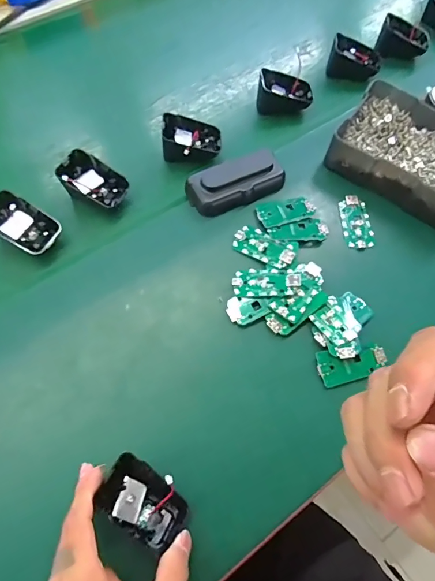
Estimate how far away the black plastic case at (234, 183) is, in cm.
43.5
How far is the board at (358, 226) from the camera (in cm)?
43.8
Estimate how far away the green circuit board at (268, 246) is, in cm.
40.9
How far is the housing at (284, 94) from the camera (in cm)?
50.7
